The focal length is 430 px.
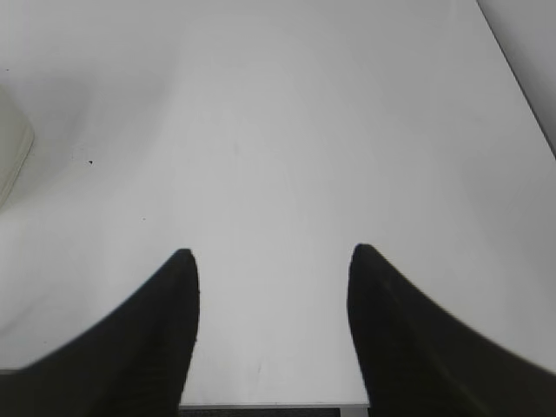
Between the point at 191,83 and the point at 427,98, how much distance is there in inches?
10.34

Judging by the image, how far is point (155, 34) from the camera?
20.98 inches

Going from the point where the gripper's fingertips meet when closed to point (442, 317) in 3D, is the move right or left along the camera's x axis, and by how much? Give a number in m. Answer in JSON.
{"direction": "right", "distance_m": 0.032}

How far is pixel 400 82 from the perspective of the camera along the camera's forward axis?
483 millimetres

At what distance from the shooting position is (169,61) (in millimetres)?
504

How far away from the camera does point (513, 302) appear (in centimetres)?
34.1

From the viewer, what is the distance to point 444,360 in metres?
0.07

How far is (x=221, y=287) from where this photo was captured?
347mm

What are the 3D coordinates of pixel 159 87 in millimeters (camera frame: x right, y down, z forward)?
(-135, -118, 480)

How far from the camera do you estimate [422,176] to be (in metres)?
0.41

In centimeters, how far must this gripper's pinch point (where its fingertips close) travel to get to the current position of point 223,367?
22.1

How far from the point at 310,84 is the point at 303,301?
0.25 metres

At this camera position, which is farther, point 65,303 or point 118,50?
point 118,50

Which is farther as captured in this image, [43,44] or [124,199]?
[43,44]

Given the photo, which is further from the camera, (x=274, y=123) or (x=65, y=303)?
(x=274, y=123)

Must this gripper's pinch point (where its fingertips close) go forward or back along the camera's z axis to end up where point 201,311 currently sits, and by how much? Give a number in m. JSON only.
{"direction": "forward", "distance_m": 0.215}

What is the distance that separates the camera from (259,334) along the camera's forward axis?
32.7cm

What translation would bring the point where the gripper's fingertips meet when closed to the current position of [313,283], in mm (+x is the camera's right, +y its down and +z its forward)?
(28, 49, 228)

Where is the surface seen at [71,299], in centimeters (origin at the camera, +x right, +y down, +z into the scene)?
(-16.6, 8.5, 34.2)

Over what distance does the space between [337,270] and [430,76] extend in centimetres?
26.8

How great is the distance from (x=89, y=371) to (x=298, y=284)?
0.953ft

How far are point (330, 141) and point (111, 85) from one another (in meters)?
0.25

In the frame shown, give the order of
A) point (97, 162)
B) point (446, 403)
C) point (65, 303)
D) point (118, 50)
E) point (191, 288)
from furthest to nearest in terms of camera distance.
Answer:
point (118, 50), point (97, 162), point (65, 303), point (191, 288), point (446, 403)

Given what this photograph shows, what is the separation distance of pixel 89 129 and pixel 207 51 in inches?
6.57

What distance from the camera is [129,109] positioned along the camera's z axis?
1.508 feet

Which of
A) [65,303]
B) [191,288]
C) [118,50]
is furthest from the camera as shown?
[118,50]

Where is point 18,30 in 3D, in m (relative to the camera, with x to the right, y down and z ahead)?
(-0.326, -0.202, 0.536)
